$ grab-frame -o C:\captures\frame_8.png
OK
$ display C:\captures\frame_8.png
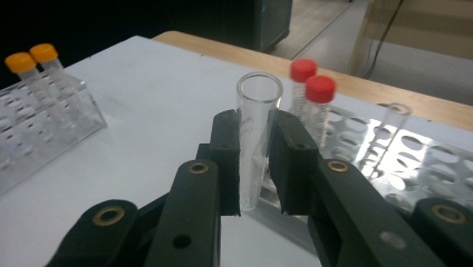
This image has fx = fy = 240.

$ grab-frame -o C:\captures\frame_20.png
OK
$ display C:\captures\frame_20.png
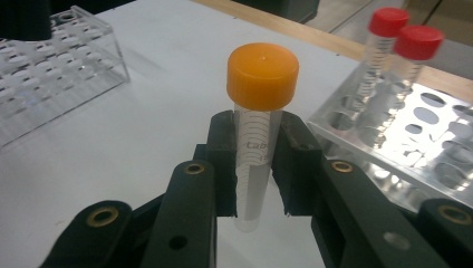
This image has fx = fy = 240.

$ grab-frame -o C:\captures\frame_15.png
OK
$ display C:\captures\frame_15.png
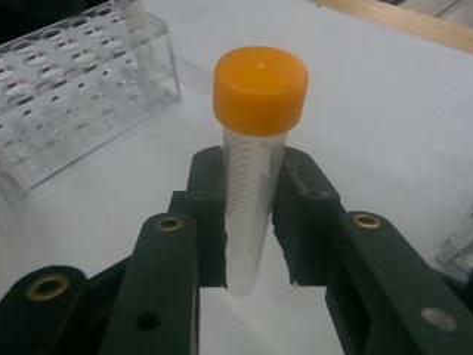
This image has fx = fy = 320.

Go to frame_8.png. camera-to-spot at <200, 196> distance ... 0.062m
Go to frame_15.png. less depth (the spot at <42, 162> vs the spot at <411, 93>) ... The spot at <42, 162>
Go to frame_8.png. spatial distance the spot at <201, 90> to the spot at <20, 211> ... 0.272m
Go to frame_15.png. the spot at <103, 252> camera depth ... 0.202m
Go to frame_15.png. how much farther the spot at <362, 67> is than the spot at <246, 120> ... 0.253m
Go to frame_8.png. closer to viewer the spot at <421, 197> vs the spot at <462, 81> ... The spot at <421, 197>
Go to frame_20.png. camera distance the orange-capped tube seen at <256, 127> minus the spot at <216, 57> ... -0.280m
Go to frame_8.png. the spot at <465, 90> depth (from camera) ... 1.518m
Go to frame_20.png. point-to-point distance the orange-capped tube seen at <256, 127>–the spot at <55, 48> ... 0.259m
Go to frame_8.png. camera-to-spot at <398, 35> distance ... 1.219m
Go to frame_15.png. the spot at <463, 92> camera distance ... 0.289m
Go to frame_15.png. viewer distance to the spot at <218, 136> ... 0.265m
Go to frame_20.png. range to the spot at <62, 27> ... 0.239m
